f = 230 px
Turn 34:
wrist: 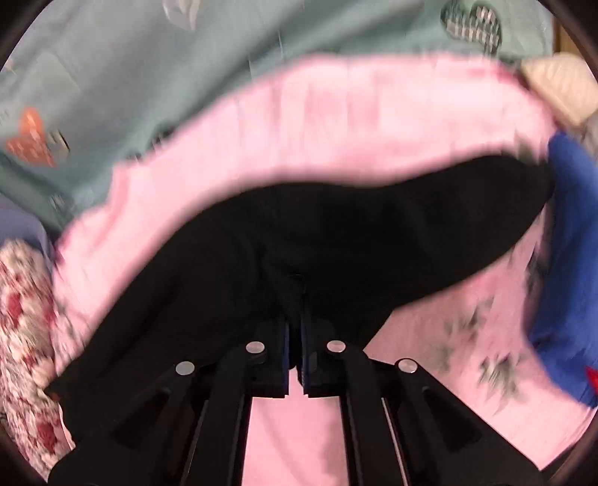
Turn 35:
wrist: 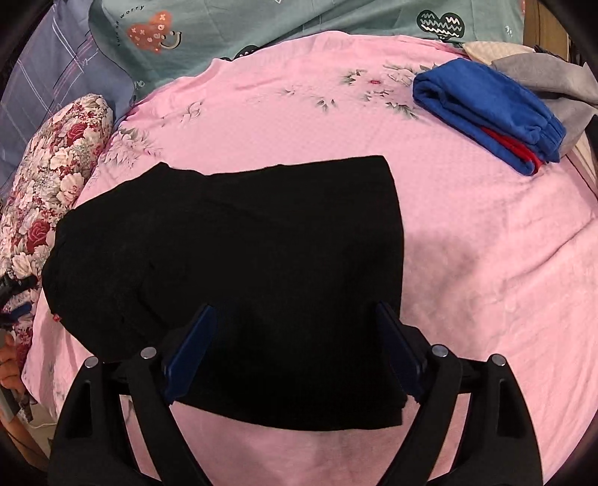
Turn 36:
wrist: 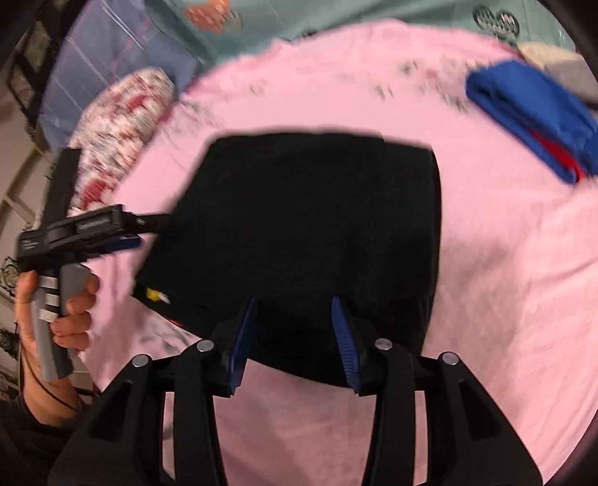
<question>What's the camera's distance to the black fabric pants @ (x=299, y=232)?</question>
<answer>Maybe 15.8 centimetres.</answer>
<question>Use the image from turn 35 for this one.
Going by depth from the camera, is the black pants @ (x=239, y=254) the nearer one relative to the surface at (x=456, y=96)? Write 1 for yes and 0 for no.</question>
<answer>1</answer>
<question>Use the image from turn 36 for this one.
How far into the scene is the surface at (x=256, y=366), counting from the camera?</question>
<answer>Around 14.4 centimetres.</answer>
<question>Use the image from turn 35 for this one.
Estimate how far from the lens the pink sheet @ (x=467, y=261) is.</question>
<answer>Roughly 13.3 centimetres from the viewpoint.</answer>
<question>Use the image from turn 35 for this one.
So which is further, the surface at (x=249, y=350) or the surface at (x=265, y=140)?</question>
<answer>The farther one is the surface at (x=265, y=140).</answer>
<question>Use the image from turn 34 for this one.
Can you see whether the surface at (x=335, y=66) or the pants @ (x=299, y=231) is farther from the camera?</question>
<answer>The surface at (x=335, y=66) is further away.</answer>
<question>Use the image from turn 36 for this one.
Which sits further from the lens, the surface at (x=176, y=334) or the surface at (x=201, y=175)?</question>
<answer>The surface at (x=201, y=175), it's more distant.</answer>
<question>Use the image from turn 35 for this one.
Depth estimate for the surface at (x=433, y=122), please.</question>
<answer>Approximately 21.8 centimetres.</answer>
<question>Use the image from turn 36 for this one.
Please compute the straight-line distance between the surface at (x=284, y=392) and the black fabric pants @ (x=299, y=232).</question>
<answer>I'd say 11.0 centimetres.</answer>
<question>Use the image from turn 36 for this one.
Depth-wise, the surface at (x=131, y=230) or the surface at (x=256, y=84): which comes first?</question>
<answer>That's the surface at (x=131, y=230).</answer>
